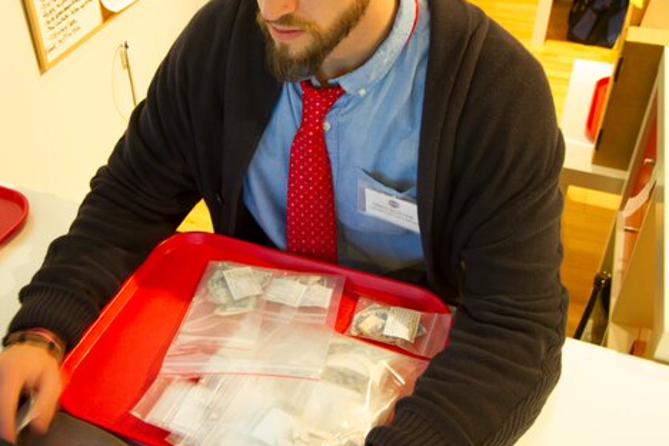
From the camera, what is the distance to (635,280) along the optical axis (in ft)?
5.14

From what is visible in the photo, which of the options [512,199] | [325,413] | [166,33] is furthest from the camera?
[166,33]

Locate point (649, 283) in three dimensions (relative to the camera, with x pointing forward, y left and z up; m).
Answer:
(1.56, -0.69, -0.13)

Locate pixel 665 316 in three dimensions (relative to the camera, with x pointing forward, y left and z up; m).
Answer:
(1.01, -0.46, -0.13)

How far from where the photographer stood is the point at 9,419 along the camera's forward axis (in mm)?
741

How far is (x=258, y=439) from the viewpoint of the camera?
0.72 m

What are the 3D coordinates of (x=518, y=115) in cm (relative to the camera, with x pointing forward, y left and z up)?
(90, -24, 14)

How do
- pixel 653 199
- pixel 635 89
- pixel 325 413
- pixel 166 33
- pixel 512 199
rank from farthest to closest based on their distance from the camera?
1. pixel 166 33
2. pixel 635 89
3. pixel 653 199
4. pixel 512 199
5. pixel 325 413

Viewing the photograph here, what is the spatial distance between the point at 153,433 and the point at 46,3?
1.39 m

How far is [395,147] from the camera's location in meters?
1.01

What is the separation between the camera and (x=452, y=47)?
0.91 meters

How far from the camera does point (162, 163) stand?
1.09m

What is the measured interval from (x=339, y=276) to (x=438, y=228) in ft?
0.57

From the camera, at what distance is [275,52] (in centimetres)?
97

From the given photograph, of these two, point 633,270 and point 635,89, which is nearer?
point 633,270

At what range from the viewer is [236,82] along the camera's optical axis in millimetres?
1018

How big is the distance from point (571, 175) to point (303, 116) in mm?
1303

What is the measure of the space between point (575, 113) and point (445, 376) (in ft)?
5.24

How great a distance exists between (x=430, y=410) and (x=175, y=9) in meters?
2.11

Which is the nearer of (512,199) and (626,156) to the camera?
(512,199)

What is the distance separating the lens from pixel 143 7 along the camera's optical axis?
7.38 feet

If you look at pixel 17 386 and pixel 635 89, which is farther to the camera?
pixel 635 89

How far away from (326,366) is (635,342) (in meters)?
1.03
